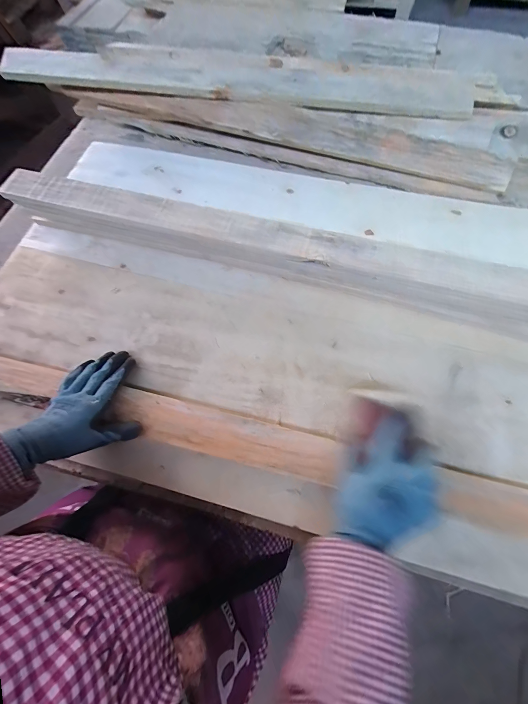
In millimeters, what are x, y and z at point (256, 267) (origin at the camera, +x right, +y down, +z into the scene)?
(-10, -140, 454)

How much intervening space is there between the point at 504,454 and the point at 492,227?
0.415 meters

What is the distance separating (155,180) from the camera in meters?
0.596

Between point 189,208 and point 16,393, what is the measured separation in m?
0.381

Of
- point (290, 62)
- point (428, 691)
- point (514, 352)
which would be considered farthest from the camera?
point (428, 691)

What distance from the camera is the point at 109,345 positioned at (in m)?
0.445

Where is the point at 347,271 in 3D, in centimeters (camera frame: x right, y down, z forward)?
(12.8, -12.1, 39.8)

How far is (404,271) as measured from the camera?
0.380 m

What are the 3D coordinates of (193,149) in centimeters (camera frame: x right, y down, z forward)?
(-15.5, -45.6, 62.5)

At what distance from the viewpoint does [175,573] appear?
13.17 inches

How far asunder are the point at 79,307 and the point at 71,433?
22.8cm

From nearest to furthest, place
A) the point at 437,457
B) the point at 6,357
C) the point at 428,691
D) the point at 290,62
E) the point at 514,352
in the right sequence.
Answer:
the point at 437,457
the point at 514,352
the point at 6,357
the point at 290,62
the point at 428,691

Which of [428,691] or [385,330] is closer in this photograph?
[385,330]

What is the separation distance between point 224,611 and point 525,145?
3.024 ft

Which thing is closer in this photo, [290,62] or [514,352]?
[514,352]

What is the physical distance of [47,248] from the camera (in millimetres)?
531

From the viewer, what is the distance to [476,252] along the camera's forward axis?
49.0cm

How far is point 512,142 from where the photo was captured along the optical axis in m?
0.480

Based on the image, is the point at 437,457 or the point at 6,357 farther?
the point at 6,357

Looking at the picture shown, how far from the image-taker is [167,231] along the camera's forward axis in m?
0.442

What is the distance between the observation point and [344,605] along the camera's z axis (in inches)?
10.22

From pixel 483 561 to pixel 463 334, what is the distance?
307mm

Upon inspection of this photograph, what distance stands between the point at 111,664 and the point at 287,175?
69.9cm
